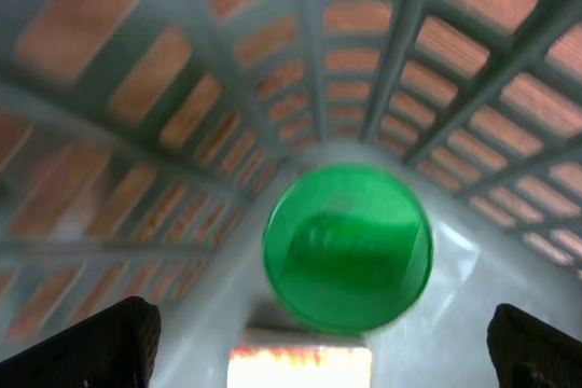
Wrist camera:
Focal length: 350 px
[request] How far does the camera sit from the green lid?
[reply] 6 in
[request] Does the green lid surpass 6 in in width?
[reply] no
